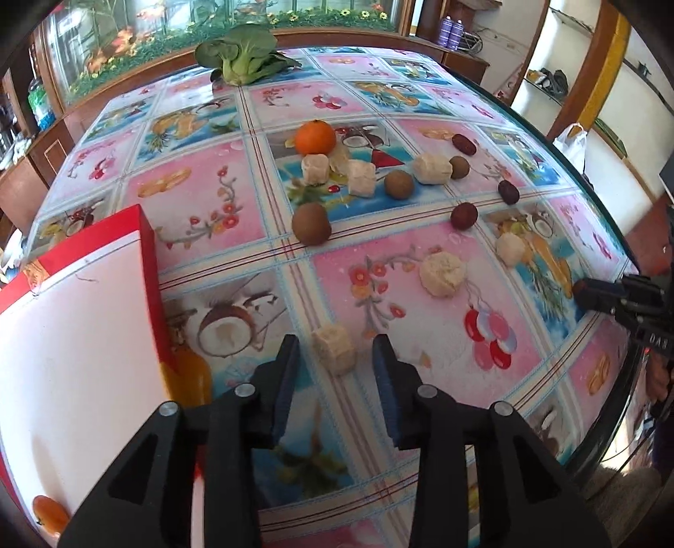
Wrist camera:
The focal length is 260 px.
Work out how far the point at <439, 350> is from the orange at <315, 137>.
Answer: 0.173 metres
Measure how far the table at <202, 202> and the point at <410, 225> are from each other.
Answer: 0.152 metres
